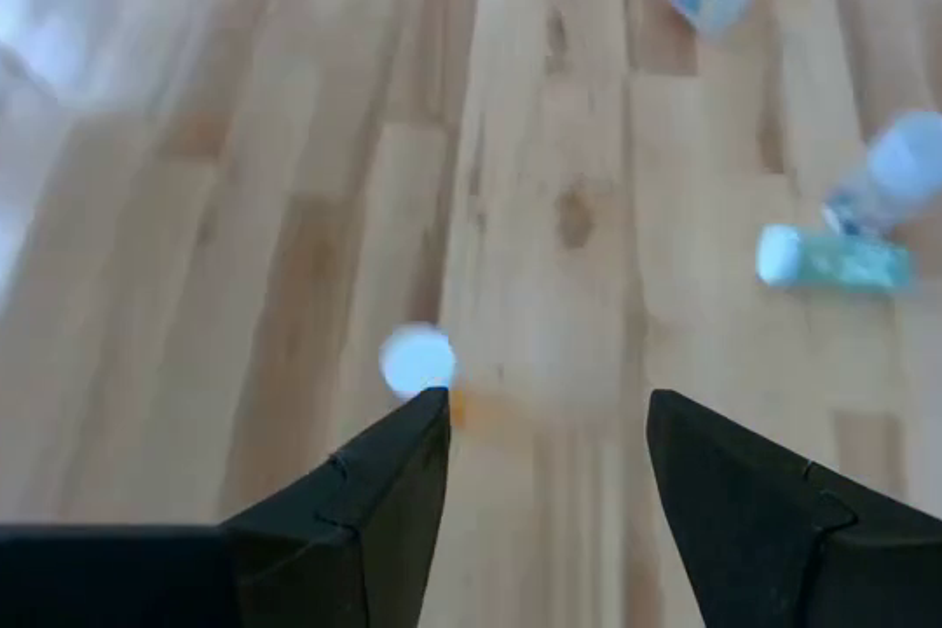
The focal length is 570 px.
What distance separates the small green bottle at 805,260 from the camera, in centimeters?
~25.8cm

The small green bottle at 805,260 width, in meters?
~0.024m

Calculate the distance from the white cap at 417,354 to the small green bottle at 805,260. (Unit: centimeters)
~18.2cm

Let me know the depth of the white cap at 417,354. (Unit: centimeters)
~20.1cm

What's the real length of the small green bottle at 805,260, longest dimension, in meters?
~0.070m

